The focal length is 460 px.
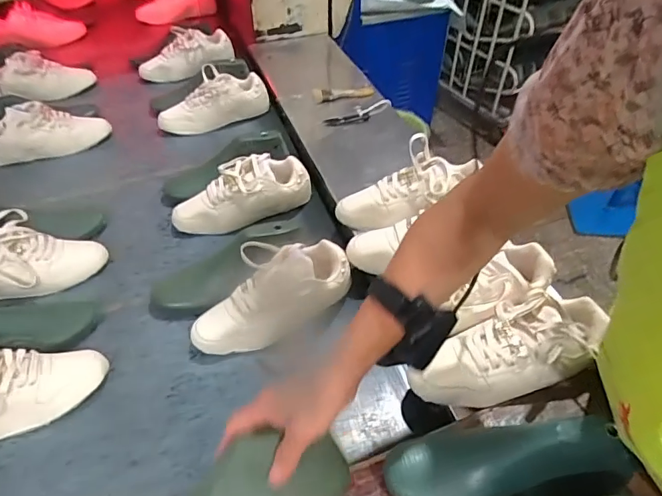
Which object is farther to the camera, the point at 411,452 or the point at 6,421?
the point at 6,421

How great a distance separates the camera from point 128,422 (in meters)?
0.588

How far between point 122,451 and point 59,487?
2.92 inches

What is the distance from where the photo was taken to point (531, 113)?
279 millimetres

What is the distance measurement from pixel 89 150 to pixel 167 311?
509 mm

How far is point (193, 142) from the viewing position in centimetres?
102.4

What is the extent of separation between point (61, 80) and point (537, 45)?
67.19 inches

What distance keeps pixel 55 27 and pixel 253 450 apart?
144.0 centimetres

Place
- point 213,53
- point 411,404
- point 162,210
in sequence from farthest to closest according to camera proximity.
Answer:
point 213,53, point 162,210, point 411,404

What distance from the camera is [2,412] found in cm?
55.0

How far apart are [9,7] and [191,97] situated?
711 mm

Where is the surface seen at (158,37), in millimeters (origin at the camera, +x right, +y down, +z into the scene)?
(-493, -604, 1303)

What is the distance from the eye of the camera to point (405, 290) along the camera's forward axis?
1.412 ft

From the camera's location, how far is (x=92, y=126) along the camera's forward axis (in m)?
0.987

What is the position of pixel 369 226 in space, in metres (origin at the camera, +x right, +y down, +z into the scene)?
(0.062, -0.035, 0.760)

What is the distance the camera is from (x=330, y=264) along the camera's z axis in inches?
27.91

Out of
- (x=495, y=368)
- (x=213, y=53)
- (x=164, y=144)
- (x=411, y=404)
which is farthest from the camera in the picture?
(x=213, y=53)

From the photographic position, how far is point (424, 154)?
796mm

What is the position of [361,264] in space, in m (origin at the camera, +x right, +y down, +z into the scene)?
(0.045, 0.025, 0.707)

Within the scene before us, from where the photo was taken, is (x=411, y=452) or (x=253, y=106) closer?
(x=411, y=452)

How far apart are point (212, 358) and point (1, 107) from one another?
0.746m

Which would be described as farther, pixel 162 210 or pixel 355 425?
pixel 162 210

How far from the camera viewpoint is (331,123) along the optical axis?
1011 mm
